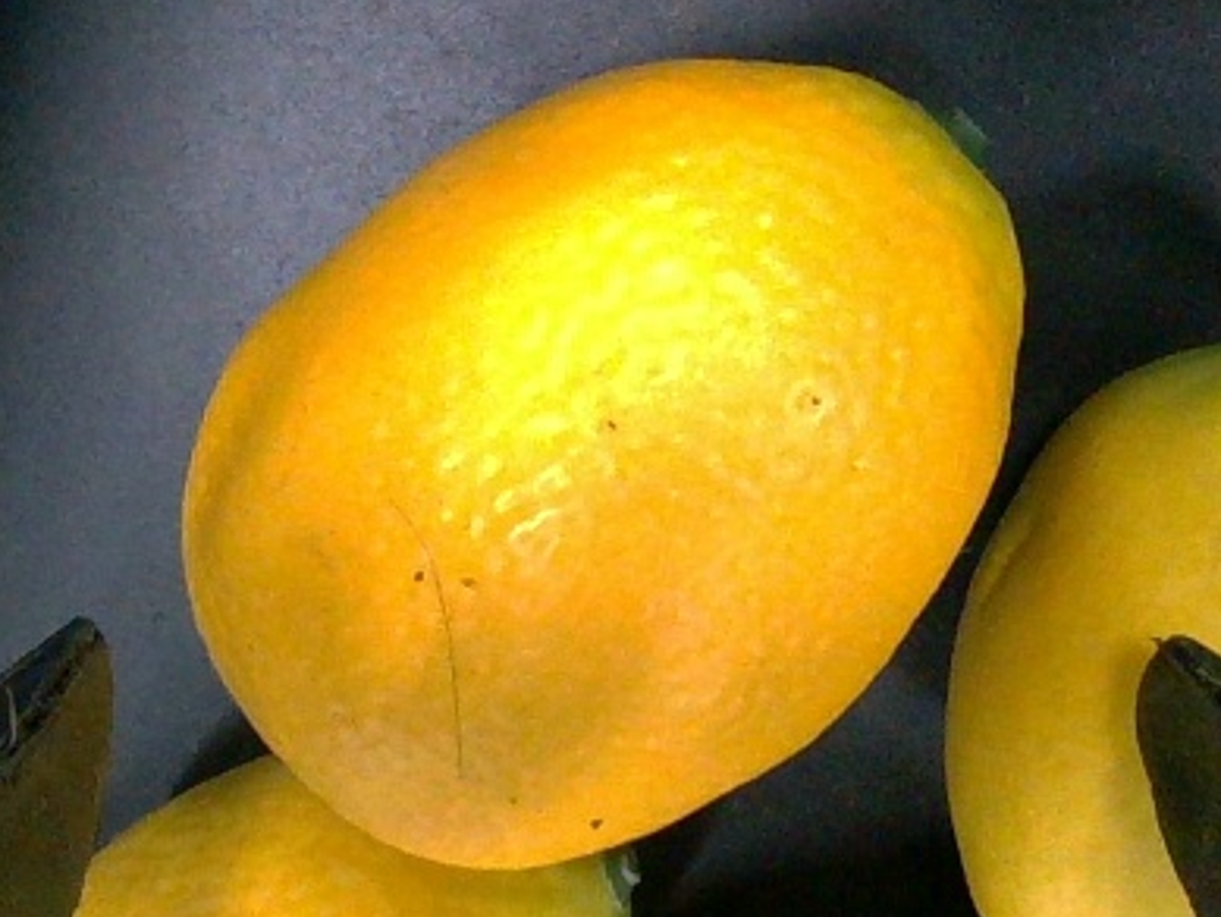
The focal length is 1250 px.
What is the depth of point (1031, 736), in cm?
12.0
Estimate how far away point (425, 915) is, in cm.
13.6
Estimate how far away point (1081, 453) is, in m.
0.124
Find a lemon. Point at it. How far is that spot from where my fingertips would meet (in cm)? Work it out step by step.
Where the fingertips would meet: pixel (620, 676), depth ~ 10.0 cm
Lemon: pixel (579, 488), depth ~ 9.5 cm
Ahead = object depth - fingertip depth = 9.5 - 10.0 = -0.5 cm
Right of the fingertips ~ -0.4 cm
Down from the fingertips ~ -1.5 cm
Total distance = sqrt(ahead**2 + right**2 + down**2) = sqrt((-0.5)**2 + (-0.4)**2 + (-1.5)**2) = 1.6 cm
